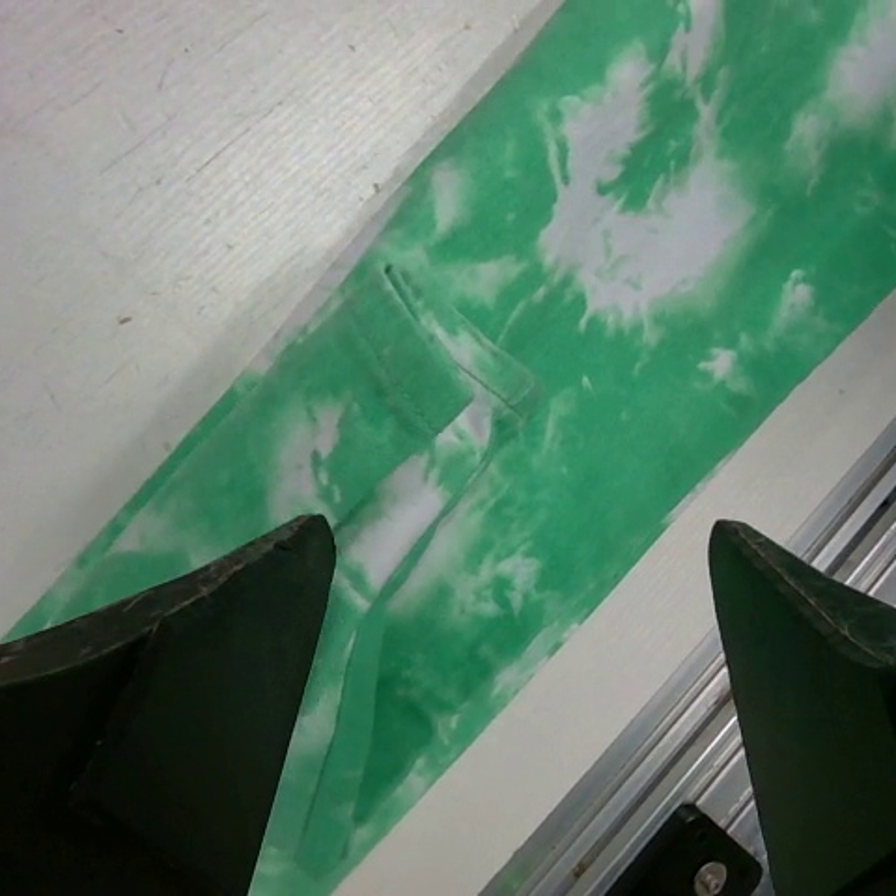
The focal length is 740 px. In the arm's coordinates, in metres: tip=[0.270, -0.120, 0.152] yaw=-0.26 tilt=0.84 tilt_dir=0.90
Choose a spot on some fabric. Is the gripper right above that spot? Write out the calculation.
Fabric: at (693, 185)
Spot straight below the gripper: (410, 471)
Error right in the image ≈ 0.124 m
Error up in the image ≈ 0.104 m
Image right, in the arm's axes = (cos(yaw), sin(yaw)) = (cos(-0.26), sin(-0.26)) = (0.966, -0.257)
Image up, in the arm's axes = (-sin(yaw), cos(yaw)) = (0.257, 0.966)
Move = error right * image right + error up * image up = 0.124 * (0.966, -0.257) + 0.104 * (0.257, 0.966) = (0.147, 0.069) m
Target = tip + move = (0.270, -0.120) + (0.147, 0.069) = (0.417, -0.051) m
Distance to move = sqrt(0.147^2 + 0.069^2) = 0.162 m
Lined up (within 0.02 m)? 0.162 >= 0.02, so no
